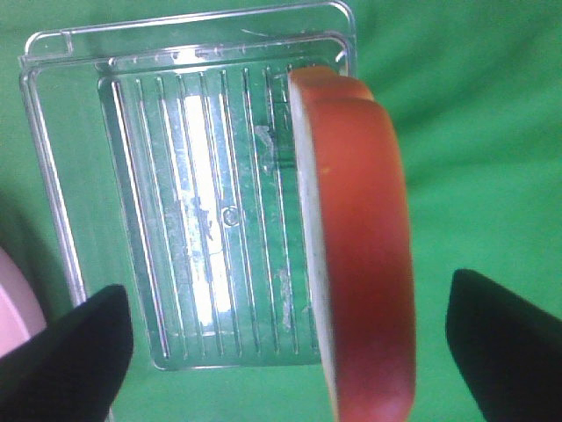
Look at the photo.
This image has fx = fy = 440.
Shift the hand to face the slice at <352, 188>: how much over and up or down? A rough figure will do.
Answer:
The offset is 0.01 m right and 0.04 m up.
How far is the slice at <352, 188> from where the picture was taken? A rough figure will do.
Answer:
0.09 m from the camera.
